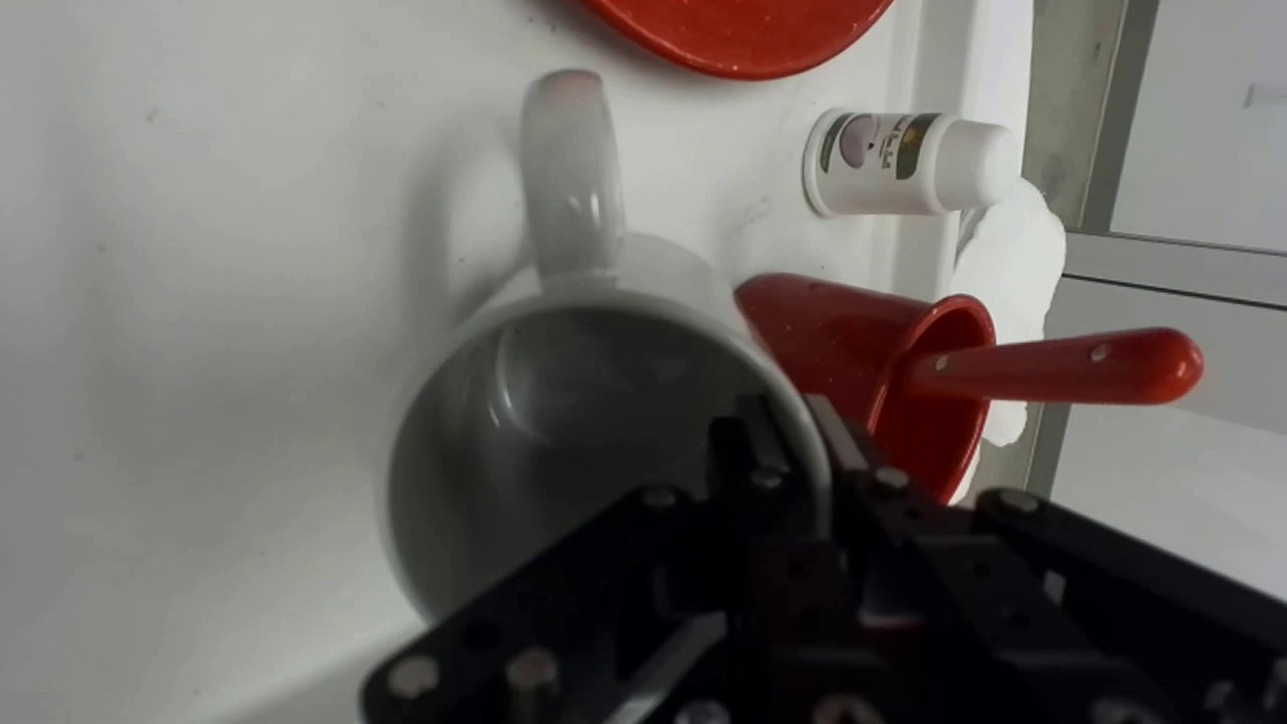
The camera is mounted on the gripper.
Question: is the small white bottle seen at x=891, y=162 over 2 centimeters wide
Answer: Yes.

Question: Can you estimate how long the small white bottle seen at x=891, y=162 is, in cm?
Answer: 7.7 centimeters.

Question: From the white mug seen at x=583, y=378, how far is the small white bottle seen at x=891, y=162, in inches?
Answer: 5.9 inches.

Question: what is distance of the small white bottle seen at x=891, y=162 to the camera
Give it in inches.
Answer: 10.7 inches.

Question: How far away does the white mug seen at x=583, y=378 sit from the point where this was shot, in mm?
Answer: 202 millimeters.

